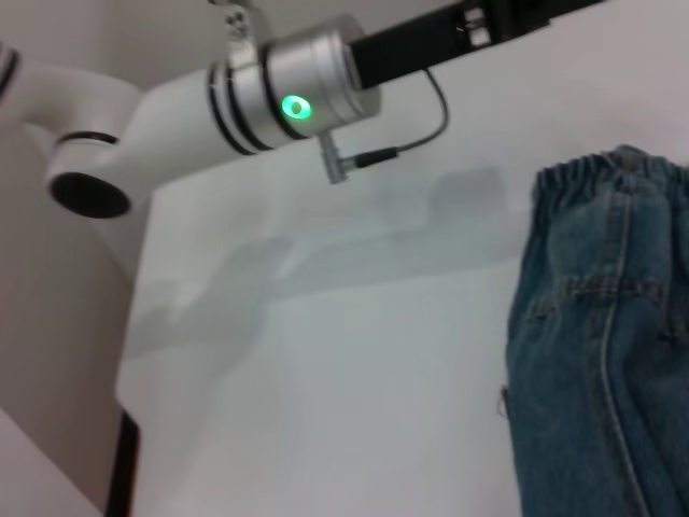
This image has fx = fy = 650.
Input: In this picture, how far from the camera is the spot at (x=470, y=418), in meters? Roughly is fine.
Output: 0.31
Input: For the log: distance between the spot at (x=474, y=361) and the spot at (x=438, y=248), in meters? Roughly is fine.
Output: 0.10
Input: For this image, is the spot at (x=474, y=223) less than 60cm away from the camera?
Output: yes
